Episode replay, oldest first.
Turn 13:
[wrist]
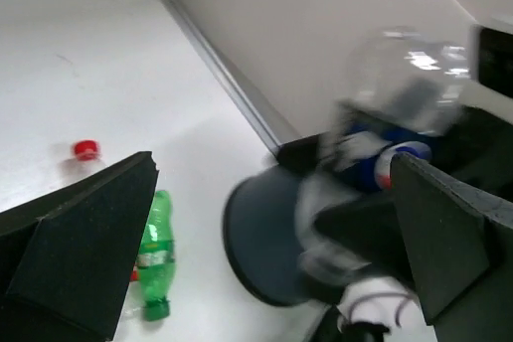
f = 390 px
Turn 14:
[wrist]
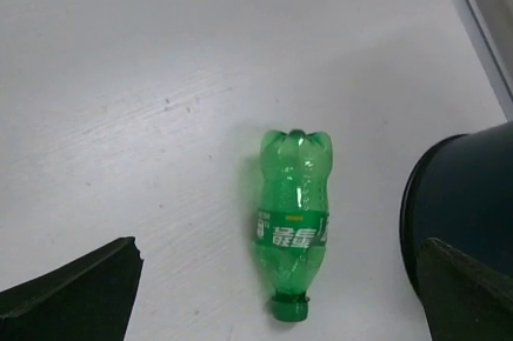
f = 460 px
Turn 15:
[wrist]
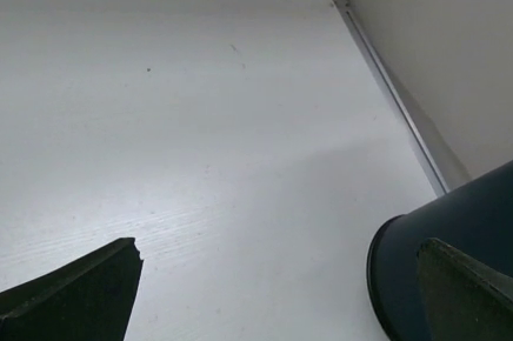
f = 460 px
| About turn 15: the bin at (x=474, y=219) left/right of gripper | right |
